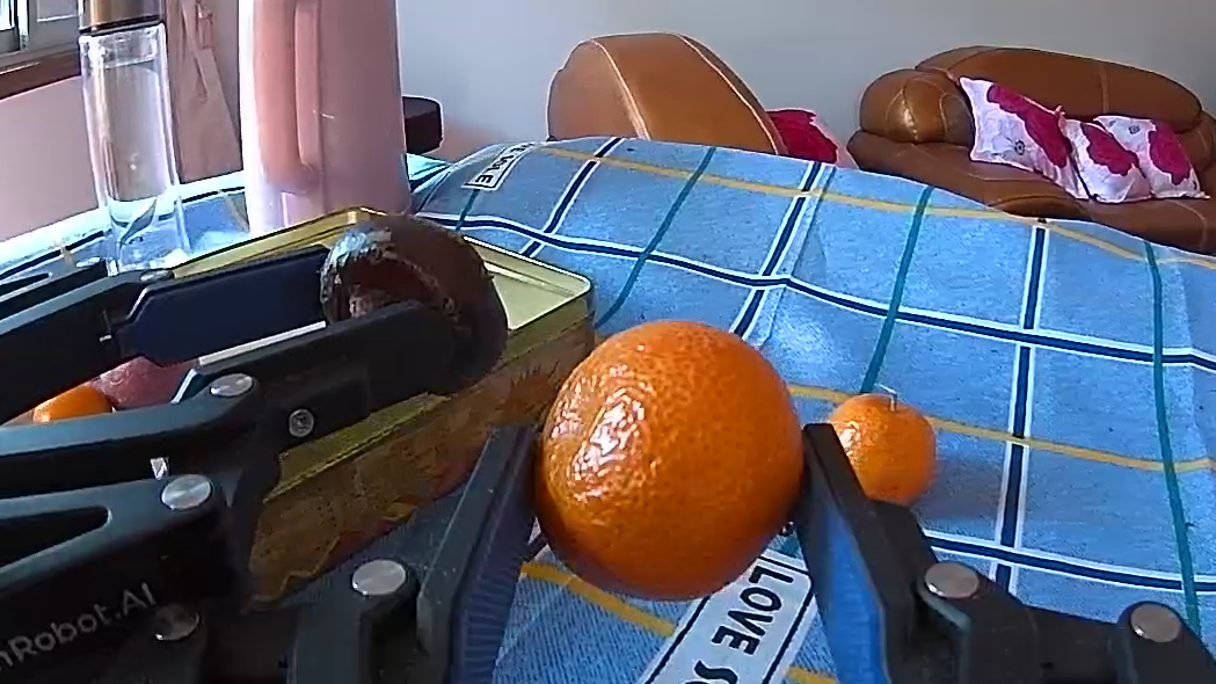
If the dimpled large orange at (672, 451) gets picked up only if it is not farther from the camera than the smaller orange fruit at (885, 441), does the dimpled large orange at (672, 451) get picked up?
yes
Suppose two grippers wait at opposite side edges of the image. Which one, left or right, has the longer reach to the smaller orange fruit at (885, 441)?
left
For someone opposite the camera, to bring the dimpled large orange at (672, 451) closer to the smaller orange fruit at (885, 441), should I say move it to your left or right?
left
